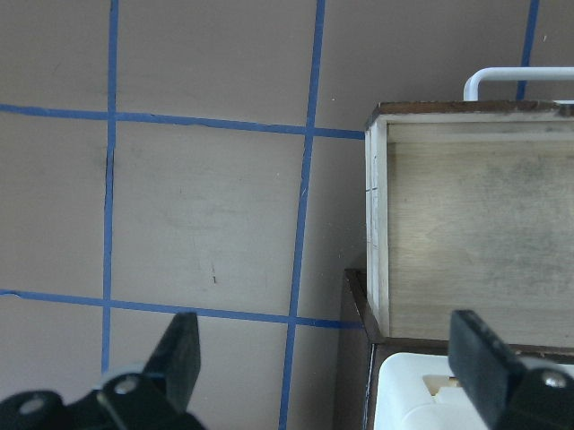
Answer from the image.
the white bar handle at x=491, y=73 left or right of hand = right
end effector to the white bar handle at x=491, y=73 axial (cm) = 22
